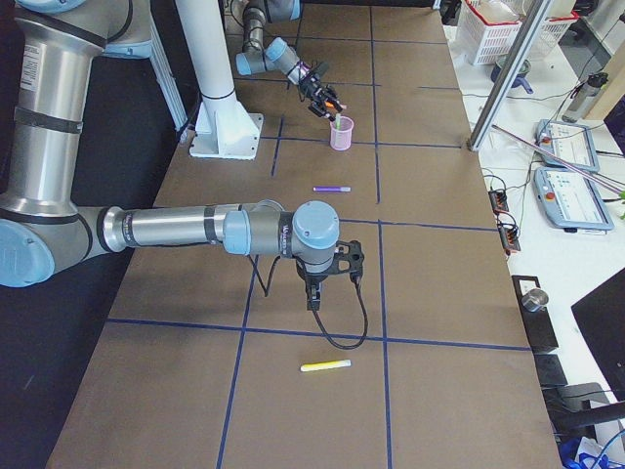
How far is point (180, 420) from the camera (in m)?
0.892
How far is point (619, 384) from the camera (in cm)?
86.8
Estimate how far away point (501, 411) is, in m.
0.903
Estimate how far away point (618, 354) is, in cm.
86.2
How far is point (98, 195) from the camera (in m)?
1.101
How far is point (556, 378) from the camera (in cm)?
101.7
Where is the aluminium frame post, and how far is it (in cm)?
(519, 50), 110.0 cm
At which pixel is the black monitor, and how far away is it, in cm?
(601, 314), 90.5 cm
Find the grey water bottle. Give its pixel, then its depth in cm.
(583, 96), 158.3 cm
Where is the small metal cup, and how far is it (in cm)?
(535, 299), 109.1 cm
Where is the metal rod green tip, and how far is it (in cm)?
(577, 169), 146.6 cm
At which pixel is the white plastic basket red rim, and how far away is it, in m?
(487, 30), 1.804 m
